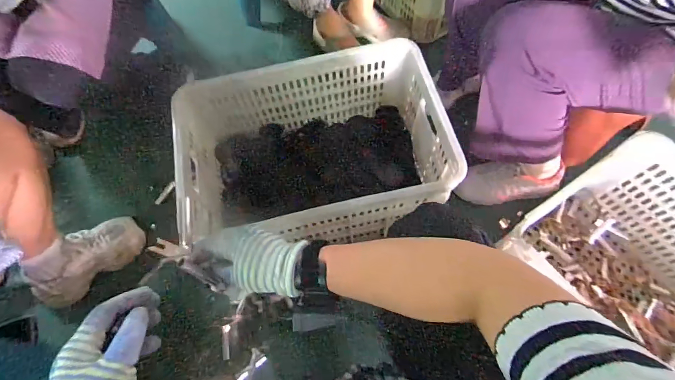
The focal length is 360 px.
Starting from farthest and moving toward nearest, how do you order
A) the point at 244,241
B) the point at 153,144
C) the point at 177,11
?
the point at 177,11
the point at 153,144
the point at 244,241

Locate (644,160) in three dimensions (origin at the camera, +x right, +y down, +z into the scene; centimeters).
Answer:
(62.3, -5.9, 73.8)

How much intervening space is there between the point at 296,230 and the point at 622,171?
721 millimetres

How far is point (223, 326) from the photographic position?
837 millimetres

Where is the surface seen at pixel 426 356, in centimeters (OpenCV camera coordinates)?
(10.5, 19.5, 42.6)

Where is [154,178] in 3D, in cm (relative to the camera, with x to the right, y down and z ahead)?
(-51.6, -3.2, 102.7)

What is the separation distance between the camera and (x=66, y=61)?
0.728m

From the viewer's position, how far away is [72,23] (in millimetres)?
734

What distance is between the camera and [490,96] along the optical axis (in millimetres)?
661

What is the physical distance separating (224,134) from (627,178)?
3.022ft

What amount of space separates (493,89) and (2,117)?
0.799 meters

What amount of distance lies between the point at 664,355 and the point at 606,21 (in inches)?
27.29

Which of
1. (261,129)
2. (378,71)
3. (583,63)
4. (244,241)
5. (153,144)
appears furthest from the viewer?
(153,144)

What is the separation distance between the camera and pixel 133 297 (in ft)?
1.176

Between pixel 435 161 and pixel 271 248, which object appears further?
pixel 435 161

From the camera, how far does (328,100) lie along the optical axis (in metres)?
0.903

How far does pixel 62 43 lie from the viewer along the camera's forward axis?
0.722 m

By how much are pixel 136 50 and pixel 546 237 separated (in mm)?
1169

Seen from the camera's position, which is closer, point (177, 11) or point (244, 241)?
point (244, 241)

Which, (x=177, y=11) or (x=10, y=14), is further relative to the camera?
(x=177, y=11)

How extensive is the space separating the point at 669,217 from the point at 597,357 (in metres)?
0.718

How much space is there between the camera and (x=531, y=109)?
2.189 feet

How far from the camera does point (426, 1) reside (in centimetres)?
104.3
